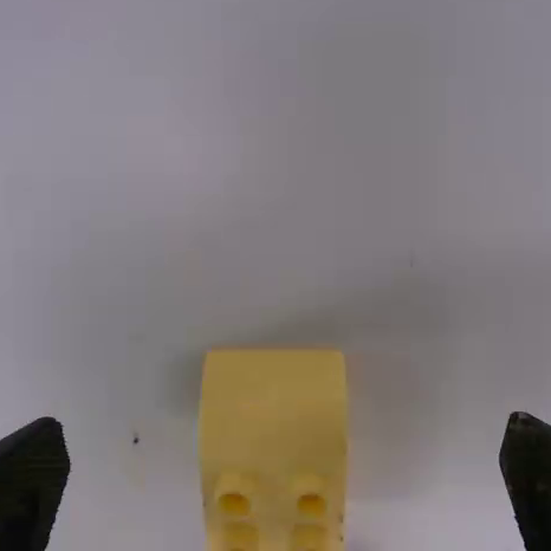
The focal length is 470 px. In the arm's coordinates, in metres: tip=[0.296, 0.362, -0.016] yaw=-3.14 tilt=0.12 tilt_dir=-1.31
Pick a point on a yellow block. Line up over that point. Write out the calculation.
Yellow block: at (273, 415)
Where the gripper would land: (282, 442)
Error right in the image ~ -0.002 m
Error up in the image ~ 0.008 m
Image right, in the arm's axes = (cos(yaw), sin(yaw)) = (cos(-3.14), sin(-3.14)) = (-1.000, -0.002)
Image up, in the arm's axes = (-sin(yaw), cos(yaw)) = (0.002, -1.000)
Move = error right * image right + error up * image up = -0.002 * (-1.000, -0.002) + 0.008 * (0.002, -1.000) = (0.002, -0.008) m
New position = tip + move = (0.296, 0.362) + (0.002, -0.008) = (0.298, 0.354) m
Distance to move = sqrt(0.002**2 + (-0.008)**2) = 0.008 m
Lined up already (within 0.02 m)? 0.008 < 0.02, so yes
